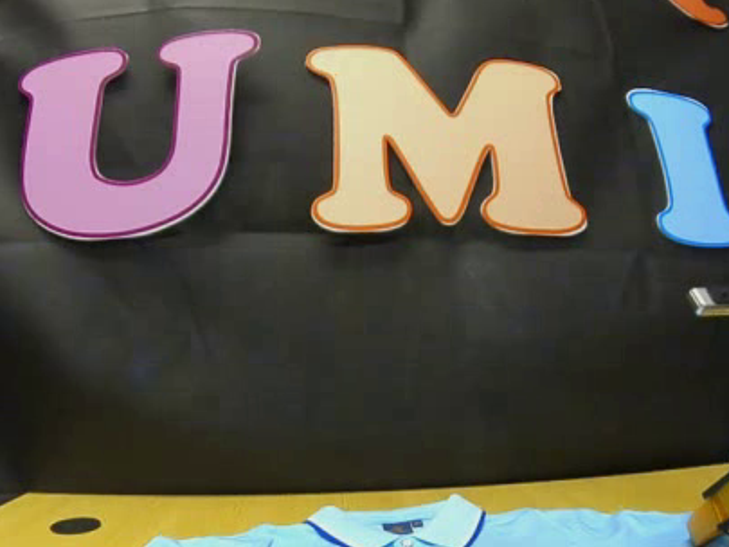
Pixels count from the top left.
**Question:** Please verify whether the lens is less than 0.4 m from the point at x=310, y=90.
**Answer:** no

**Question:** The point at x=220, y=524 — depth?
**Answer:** 0.501 m

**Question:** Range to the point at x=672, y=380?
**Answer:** 0.669 m

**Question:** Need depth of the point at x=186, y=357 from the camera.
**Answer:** 0.624 m

